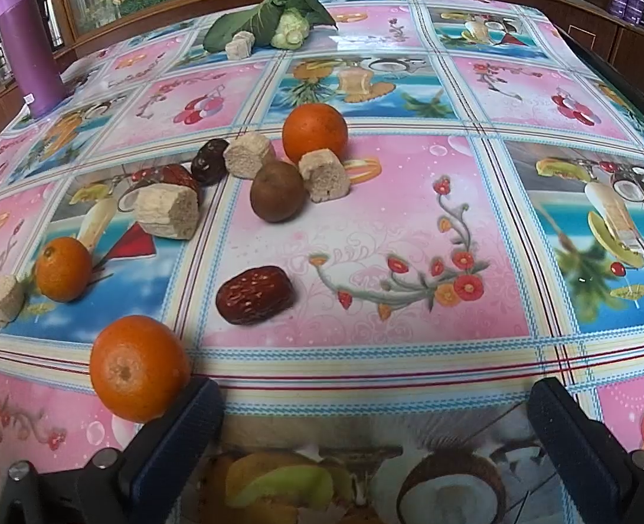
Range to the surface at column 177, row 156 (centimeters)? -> 20.8 cm
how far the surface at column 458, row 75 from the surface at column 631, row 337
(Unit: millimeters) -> 233 mm
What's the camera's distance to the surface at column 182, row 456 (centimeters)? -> 8.0 cm
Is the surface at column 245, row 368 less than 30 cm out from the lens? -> yes
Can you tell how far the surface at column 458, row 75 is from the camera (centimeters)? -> 25.0 cm
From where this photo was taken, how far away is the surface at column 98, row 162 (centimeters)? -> 22.5 cm
